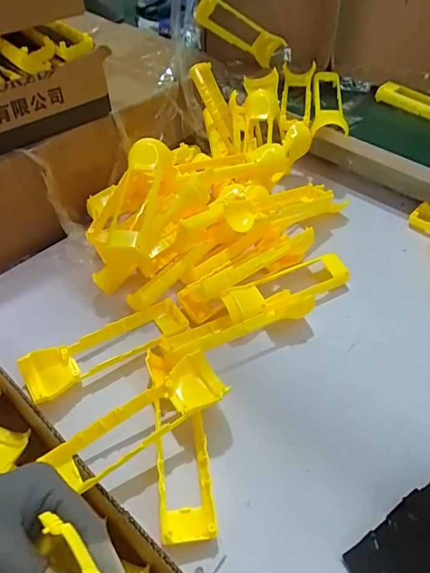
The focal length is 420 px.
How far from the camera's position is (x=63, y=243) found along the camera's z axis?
1.743 ft

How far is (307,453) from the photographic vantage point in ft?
1.231

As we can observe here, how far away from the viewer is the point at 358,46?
745 mm

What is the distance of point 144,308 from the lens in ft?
1.485

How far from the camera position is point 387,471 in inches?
14.42

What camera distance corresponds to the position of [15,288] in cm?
49.5

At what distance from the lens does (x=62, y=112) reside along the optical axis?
1.613ft

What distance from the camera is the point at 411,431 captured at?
393 millimetres

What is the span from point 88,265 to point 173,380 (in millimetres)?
217

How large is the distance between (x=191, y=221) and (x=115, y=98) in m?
0.260

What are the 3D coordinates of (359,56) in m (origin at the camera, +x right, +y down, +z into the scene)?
(0.259, -0.413, 0.754)

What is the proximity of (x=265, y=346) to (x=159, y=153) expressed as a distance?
0.853ft

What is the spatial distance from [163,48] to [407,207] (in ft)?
1.545

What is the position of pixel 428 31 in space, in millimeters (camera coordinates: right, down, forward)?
(368, -439, 725)

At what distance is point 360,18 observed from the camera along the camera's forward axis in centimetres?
71.5

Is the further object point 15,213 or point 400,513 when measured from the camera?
point 15,213

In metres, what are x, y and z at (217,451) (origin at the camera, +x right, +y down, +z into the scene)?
(0.002, 0.144, 0.370)

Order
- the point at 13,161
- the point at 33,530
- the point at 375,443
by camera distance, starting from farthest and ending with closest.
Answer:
the point at 13,161 → the point at 375,443 → the point at 33,530

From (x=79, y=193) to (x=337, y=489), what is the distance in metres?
0.485

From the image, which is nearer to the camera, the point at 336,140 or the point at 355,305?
the point at 355,305

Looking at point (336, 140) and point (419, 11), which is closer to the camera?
point (336, 140)

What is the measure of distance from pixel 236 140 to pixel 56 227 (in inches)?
11.23

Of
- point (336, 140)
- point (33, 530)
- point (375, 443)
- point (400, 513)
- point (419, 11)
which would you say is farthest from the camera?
point (419, 11)
